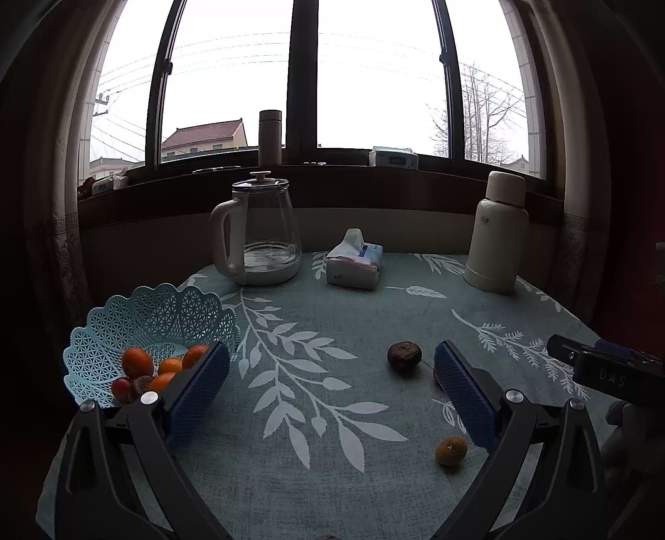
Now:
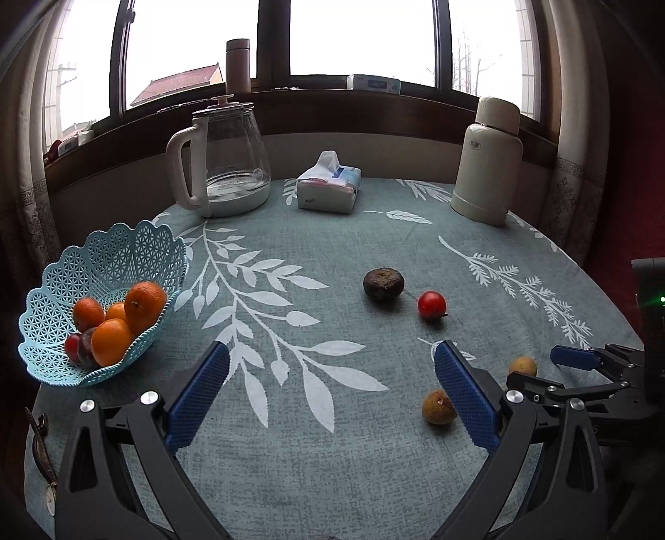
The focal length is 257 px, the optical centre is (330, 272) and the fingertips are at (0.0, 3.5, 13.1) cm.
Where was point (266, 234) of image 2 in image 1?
[300, 308]
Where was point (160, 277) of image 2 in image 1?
[207, 339]
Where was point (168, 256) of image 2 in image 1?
[216, 321]
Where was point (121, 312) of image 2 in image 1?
[176, 367]
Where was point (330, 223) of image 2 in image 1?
[357, 299]
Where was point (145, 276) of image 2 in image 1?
[191, 336]
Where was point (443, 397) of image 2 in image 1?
[451, 442]
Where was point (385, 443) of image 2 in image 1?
[405, 480]
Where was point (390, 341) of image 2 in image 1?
[410, 402]
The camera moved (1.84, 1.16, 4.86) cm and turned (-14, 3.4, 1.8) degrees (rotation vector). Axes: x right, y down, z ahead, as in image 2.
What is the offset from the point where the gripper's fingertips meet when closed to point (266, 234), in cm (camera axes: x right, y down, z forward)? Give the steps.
Same point in image 1: (300, 308)
Lens distortion: too large to triangulate
Depth by eye ≈ 33.3 cm
Right of the camera ≈ -8.5 cm
Down from the camera ≈ -5.0 cm
Offset = (right, down, depth) - fingertips = (-8.5, -5.0, 33.3) - (0.0, 3.5, 13.1) = (-8.5, -8.5, 20.2) cm
Between the fingers? no
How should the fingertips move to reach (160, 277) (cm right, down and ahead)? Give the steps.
Same point in image 1: (207, 339)
Lens distortion: too large to triangulate
Depth by eye ≈ 23.2 cm
Right of the camera ≈ -18.2 cm
Down from the camera ≈ 0.6 cm
Offset = (right, down, depth) - fingertips = (-18.2, 0.6, 23.2) - (0.0, 3.5, 13.1) = (-18.2, -2.9, 10.1) cm
Between the fingers? no
